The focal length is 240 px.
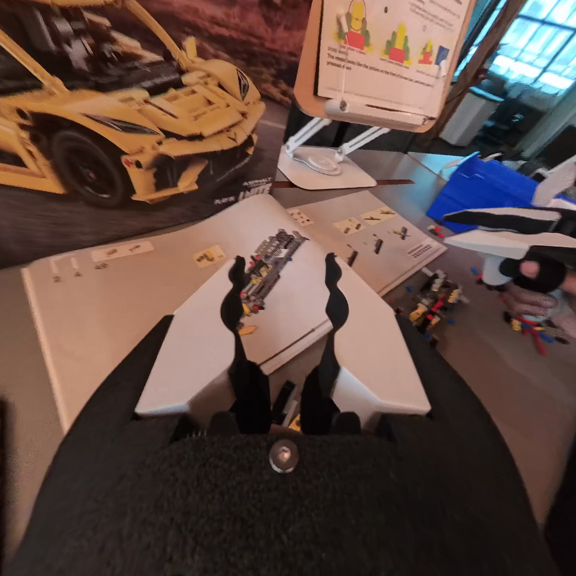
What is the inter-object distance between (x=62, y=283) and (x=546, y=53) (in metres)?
7.66

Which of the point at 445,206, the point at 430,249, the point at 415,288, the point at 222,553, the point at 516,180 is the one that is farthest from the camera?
the point at 516,180

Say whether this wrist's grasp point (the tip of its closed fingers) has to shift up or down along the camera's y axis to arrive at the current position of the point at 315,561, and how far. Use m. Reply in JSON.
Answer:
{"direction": "down", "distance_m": 0.057}

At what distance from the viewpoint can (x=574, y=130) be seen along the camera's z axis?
4.31 metres

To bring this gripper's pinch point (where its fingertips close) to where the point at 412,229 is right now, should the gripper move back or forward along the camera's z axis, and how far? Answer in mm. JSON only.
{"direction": "forward", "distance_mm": 292}

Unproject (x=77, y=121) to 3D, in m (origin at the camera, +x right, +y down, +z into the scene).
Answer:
(-0.151, -0.119, 0.173)

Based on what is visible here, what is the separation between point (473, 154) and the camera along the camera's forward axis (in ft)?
1.73

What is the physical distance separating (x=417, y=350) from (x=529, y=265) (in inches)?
9.32

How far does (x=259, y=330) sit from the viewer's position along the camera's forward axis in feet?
0.75

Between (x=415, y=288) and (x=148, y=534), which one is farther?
(x=415, y=288)

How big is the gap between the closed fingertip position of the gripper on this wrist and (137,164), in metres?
0.18

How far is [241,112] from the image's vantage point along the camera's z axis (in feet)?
0.82

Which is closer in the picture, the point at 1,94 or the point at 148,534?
the point at 148,534

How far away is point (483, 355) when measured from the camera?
29.3 centimetres

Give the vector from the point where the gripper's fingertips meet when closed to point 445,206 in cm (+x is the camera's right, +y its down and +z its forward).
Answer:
(31.3, -14.7, 32.6)

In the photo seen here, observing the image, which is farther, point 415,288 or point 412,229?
point 412,229

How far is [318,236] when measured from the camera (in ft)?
1.14

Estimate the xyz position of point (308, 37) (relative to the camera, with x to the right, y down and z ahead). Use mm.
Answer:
(25, -299, 288)

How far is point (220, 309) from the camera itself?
95 mm

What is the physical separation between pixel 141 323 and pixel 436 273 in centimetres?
35.6

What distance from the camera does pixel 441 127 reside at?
3.62 m

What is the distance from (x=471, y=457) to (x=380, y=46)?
47.6cm

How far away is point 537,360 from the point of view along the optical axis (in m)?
0.31

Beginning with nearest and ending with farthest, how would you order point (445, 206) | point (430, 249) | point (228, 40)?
point (228, 40), point (430, 249), point (445, 206)

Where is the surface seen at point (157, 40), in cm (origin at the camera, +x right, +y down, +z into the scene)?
(-9.4, -17.7, 17.3)

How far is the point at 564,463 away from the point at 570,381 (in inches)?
5.13

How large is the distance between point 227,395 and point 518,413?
0.33 m
